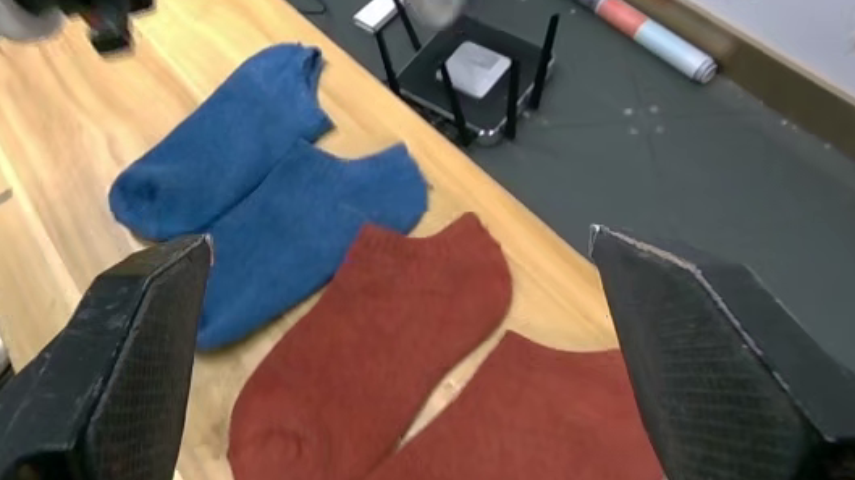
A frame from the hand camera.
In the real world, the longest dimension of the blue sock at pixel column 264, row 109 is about 17.5 cm.
